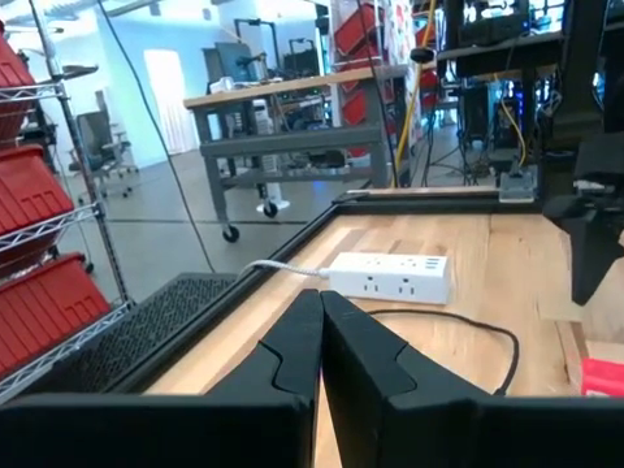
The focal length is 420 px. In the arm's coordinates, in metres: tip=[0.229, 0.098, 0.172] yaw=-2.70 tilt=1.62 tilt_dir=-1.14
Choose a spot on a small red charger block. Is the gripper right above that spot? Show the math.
Small red charger block: at (612, 378)
Going straight down, the gripper lands: below the image
Error right in the image ≈ 0.184 m
Error up in the image ≈ 0.140 m
Image right, in the arm's axes = (cos(yaw), sin(yaw)) = (cos(-2.70), sin(-2.70)) = (-0.904, -0.427)
Image up, in the arm's axes = (-sin(yaw), cos(yaw)) = (0.427, -0.904)
Move = error right × image right + error up × image up = 0.184 × (-0.904, -0.427) + 0.140 × (0.427, -0.904) = (-0.107, -0.205) m
Goal = tip + move = (0.229, 0.098) + (-0.107, -0.205) = (0.122, -0.107) m
Length of the move = √((-0.107)² + (-0.205)²) = 0.231 m
Lined up (within 0.02 m)? 0.231 ≥ 0.02, so no
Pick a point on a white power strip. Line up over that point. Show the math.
White power strip: at (407, 278)
Going straight down, the gripper lands: below the image
Error right in the image ≈ 0.100 m
Error up in the image ≈ 0.328 m
Image right, in the arm's axes = (cos(yaw), sin(yaw)) = (cos(-2.70), sin(-2.70)) = (-0.904, -0.427)
Image up, in the arm's axes = (-sin(yaw), cos(yaw)) = (0.427, -0.904)
Move = error right × image right + error up × image up = 0.100 × (-0.904, -0.427) + 0.328 × (0.427, -0.904) = (0.050, -0.339) m
Goal = tip + move = (0.229, 0.098) + (0.050, -0.339) = (0.279, -0.241) m
Length of the move = √(0.050² + (-0.339)²) = 0.343 m
Lined up before the move (within 0.02 m)? 0.343 ≥ 0.02, so no
